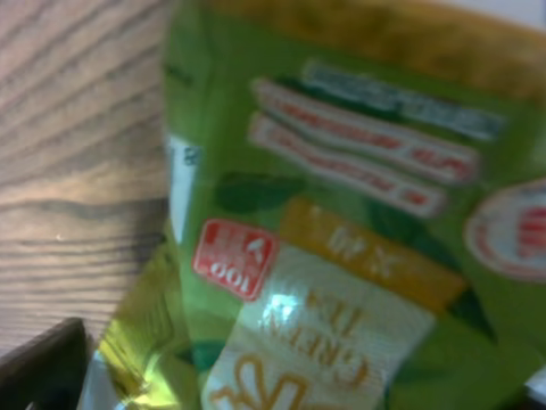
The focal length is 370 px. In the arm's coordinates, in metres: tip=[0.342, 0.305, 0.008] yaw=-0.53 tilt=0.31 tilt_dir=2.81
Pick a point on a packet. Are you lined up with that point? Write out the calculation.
Packet: at (373, 278)
Going straight down, the gripper lands at: (256, 298)
Error right in the picture ≈ 0.027 m
Error up in the picture ≈ 0.035 m
Picture right, in the arm's axes = (cos(yaw), sin(yaw)) = (cos(-0.53), sin(-0.53)) = (0.863, -0.506)
Picture up, in the arm's axes = (-sin(yaw), cos(yaw)) = (0.506, 0.863)
Move = error right × picture right + error up × picture up = 0.027 × (0.863, -0.506) + 0.035 × (0.506, 0.863) = (0.041, 0.017) m
Target = tip + move = (0.342, 0.305) + (0.041, 0.017) = (0.383, 0.322) m
Length of the move = √(0.041² + 0.017²) = 0.044 m
Lined up (within 0.02 m)? 0.044 ≥ 0.02, so no
